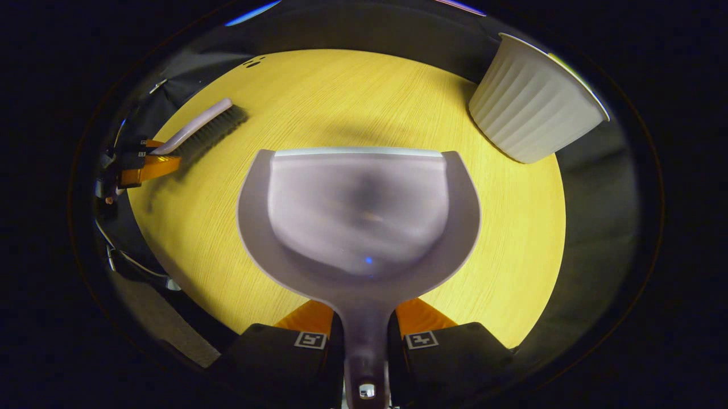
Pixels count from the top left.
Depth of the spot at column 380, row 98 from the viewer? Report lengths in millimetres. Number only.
242
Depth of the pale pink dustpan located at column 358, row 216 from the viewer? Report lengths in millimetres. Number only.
171
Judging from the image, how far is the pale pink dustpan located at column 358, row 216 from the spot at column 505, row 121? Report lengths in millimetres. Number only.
267
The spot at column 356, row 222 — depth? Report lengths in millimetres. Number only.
169
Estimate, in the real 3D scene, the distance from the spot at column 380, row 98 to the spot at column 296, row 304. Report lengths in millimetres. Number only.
340
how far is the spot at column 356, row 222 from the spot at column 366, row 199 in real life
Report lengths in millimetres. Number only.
27
